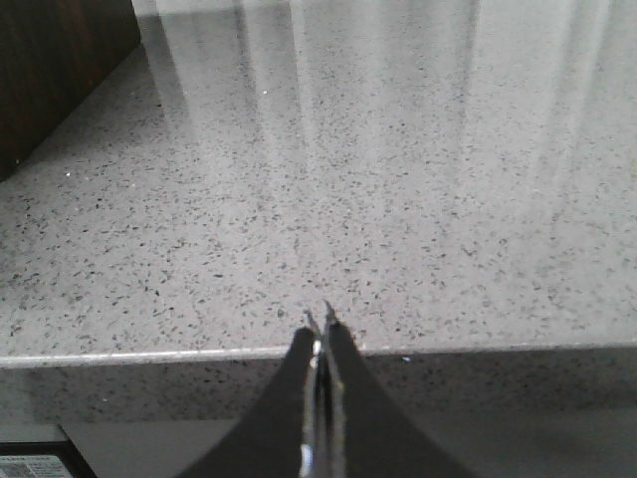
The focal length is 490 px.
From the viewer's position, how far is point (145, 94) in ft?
1.18

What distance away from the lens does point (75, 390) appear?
0.18 metres

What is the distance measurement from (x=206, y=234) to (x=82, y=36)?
22.9cm

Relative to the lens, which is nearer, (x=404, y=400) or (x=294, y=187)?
(x=404, y=400)

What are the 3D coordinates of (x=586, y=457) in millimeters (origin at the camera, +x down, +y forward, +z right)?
(89, 191, 103)

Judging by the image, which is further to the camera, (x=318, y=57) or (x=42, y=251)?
(x=318, y=57)

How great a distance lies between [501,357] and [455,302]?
0.97 inches

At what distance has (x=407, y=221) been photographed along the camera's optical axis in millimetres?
219

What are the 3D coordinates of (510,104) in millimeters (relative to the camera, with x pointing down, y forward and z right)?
(-78, 308, 118)

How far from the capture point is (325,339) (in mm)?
105

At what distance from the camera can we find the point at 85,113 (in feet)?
1.11

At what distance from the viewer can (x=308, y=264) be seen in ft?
0.66

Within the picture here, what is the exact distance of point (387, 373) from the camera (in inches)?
6.67

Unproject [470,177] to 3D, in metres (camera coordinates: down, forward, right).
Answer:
(-0.025, 0.244, 0.074)

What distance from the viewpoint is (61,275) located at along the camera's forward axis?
20.6 cm

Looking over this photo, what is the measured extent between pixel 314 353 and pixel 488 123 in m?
0.23

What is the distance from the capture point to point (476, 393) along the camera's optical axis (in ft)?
0.57

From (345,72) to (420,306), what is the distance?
0.24 m

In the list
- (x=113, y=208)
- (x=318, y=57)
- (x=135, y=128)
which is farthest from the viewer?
(x=318, y=57)

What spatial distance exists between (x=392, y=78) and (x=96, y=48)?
22.6 cm

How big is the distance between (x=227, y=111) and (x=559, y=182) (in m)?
0.21

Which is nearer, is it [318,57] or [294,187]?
[294,187]

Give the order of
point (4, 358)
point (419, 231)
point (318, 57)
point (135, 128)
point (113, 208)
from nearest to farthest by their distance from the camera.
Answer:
point (4, 358), point (419, 231), point (113, 208), point (135, 128), point (318, 57)
